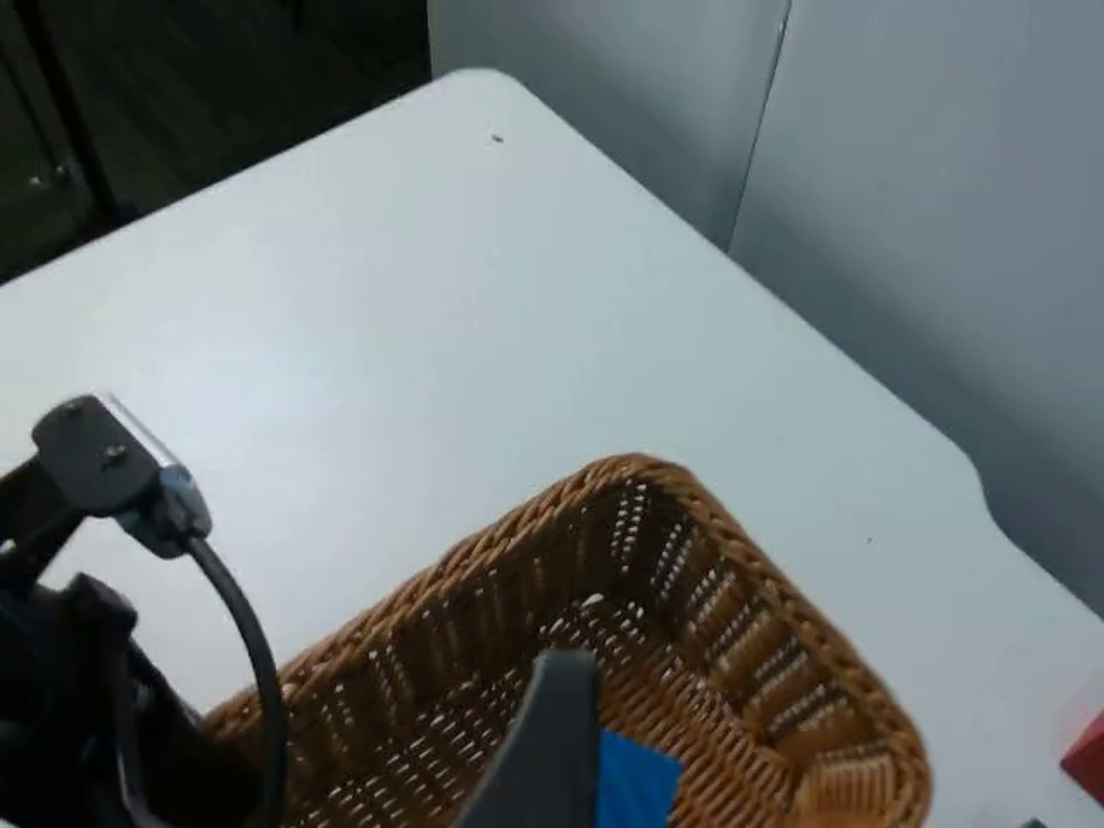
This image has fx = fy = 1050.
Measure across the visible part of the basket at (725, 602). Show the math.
Actual size ≈ 22.3 cm
Edge pixels: (321, 640), (847, 640)
Size in pixels = 847 - 321 = 526 px
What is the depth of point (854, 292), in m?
0.732
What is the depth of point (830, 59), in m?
0.648
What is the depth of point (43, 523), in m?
0.310
